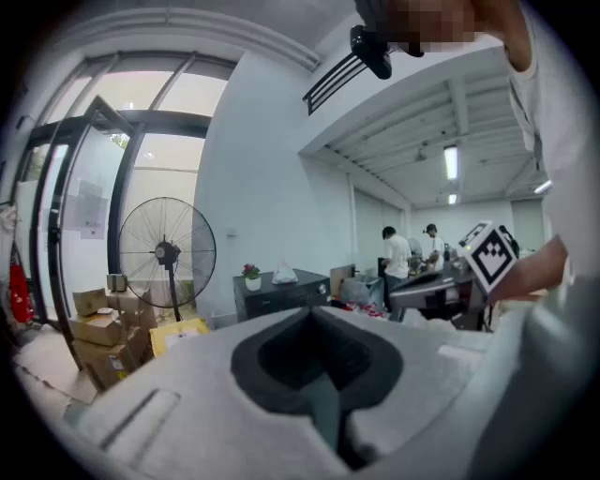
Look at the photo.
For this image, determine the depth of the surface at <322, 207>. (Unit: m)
Close to 2.003 m.

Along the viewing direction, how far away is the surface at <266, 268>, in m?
Roughly 1.463 m from the viewpoint.

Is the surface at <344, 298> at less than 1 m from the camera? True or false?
false

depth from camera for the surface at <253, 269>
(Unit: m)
The camera is 0.744 m from the surface at <253, 269>.

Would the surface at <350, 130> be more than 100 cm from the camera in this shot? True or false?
true

